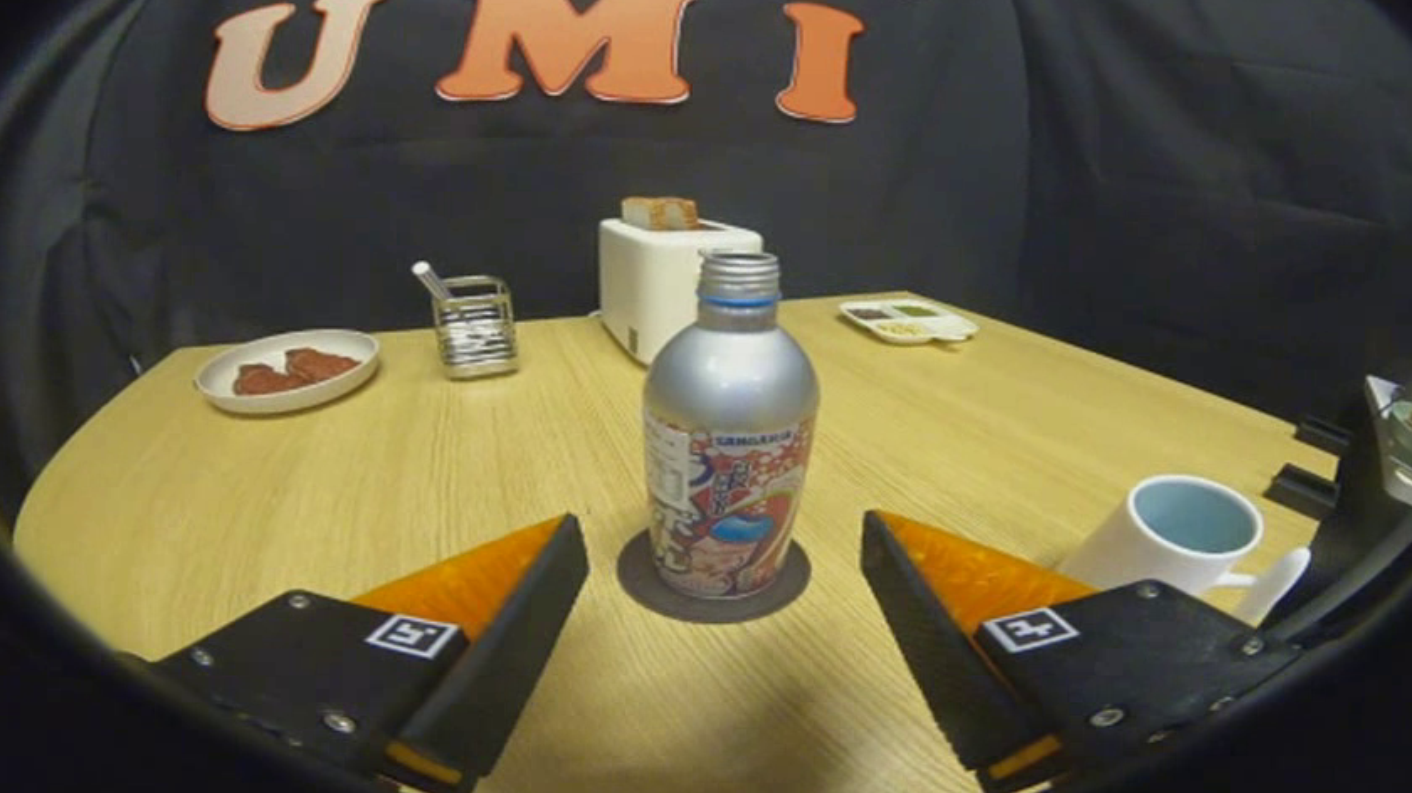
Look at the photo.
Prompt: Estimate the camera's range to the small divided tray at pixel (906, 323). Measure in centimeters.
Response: 58.1 centimeters

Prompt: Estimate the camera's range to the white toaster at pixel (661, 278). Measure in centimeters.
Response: 43.7 centimeters

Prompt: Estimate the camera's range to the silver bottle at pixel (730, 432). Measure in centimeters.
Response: 17.3 centimeters

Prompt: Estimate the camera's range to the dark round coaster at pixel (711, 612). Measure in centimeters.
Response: 20.0 centimeters

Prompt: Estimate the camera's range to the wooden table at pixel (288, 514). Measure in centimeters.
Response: 22.5 centimeters

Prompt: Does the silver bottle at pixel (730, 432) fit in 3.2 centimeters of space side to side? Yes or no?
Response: No

